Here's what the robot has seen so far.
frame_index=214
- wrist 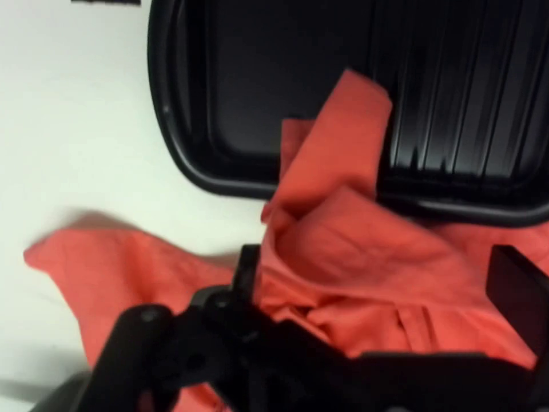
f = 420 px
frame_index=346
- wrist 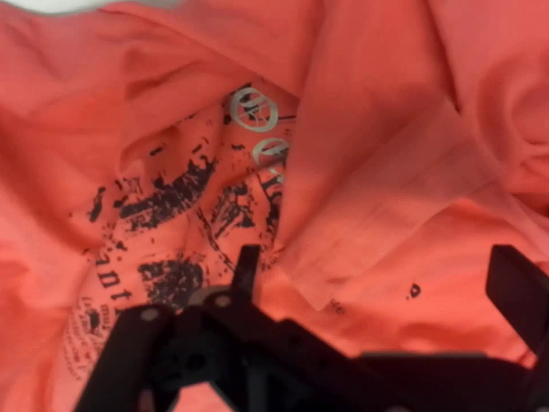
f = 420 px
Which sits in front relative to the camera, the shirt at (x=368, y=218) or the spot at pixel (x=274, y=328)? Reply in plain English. the spot at pixel (x=274, y=328)
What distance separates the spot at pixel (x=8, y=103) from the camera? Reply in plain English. Roughly 20.6cm from the viewpoint.
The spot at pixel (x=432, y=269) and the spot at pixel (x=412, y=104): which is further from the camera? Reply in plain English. That's the spot at pixel (x=432, y=269).
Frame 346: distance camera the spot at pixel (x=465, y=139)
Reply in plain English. I'd estimate 18.4cm.
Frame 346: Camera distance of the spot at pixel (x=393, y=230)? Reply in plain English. I'd estimate 19.5cm.
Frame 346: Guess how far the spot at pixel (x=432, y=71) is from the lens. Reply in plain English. It's about 18.8cm away.
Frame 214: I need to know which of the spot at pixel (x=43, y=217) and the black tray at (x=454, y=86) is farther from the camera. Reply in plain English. Probably the spot at pixel (x=43, y=217).
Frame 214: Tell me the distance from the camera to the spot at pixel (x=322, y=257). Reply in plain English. Maybe 21.8cm.
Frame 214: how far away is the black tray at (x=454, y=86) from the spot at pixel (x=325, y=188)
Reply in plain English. Estimated: 9.4cm.
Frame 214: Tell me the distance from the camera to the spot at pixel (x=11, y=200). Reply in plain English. I'd say 35.5cm.
